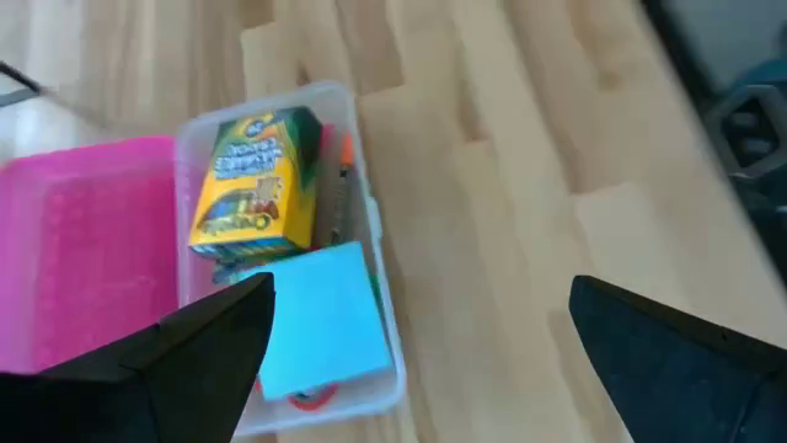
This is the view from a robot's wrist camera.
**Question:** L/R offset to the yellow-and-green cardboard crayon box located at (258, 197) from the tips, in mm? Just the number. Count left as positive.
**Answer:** +95

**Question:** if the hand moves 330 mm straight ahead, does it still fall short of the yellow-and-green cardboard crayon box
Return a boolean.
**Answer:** False

